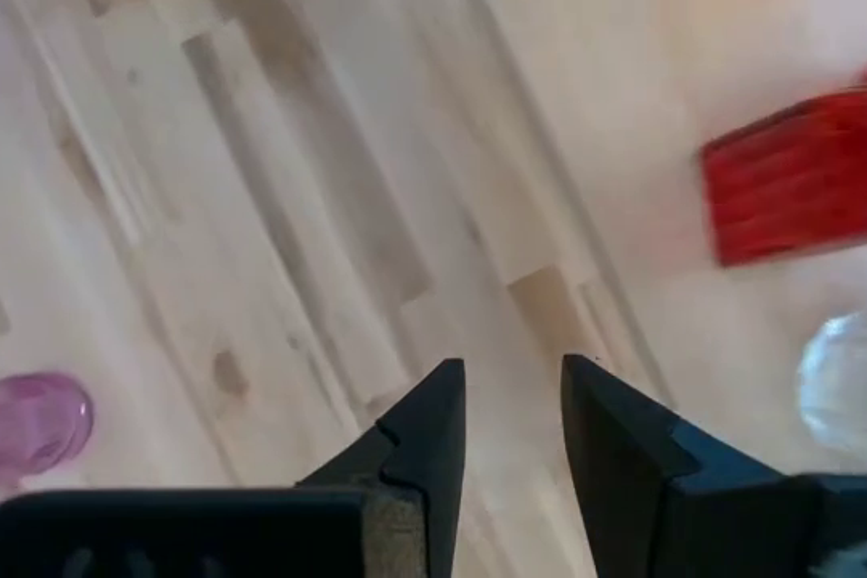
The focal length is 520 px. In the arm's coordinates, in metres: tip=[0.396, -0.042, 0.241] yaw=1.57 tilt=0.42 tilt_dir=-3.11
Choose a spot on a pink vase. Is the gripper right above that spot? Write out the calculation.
Pink vase: pixel (16, 423)
Spot straight below the gripper: (484, 338)
Gap right in the picture ~ -0.268 m
Gap up in the picture ~ -0.047 m
Picture right, in the arm's axes = (cos(yaw), sin(yaw)) = (cos(1.57), sin(1.57)) = (0.001, 1.000)
Picture up, in the arm's axes = (-sin(yaw), cos(yaw)) = (-1.000, 0.001)
Move = gap right * picture right + gap up * picture up = -0.268 * (0.001, 1.000) + (-0.047) * (-1.000, 0.001) = (0.047, -0.268) m
New position = tip + move = (0.396, -0.042) + (0.047, -0.268) = (0.443, -0.310) m
Length of the move = sqrt(0.047**2 + (-0.268)**2) = 0.272 m
Lined up (within 0.02 m)? 0.272 >= 0.02, so no
